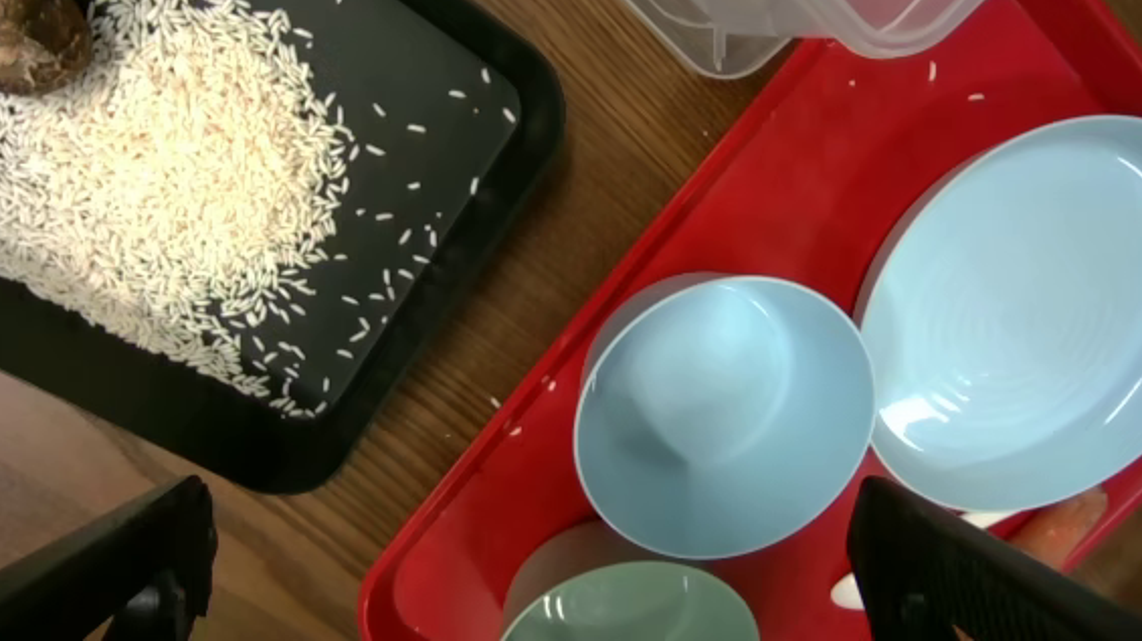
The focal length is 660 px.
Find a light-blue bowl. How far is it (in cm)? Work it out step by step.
Location: (726, 409)
Edges: (715, 556), (734, 278)
Size in pixels = √((734 − 715)² + (556 − 278)²) = 279 px
True size ≈ 11.4 cm
Distance = focal length × true size / size in pixels = 660 × 11.4 / 279 = 27.0 cm
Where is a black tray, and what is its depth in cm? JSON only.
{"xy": [407, 41], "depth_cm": 23.9}
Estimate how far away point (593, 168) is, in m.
0.263
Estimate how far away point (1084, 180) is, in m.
0.288
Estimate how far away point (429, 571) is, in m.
0.304
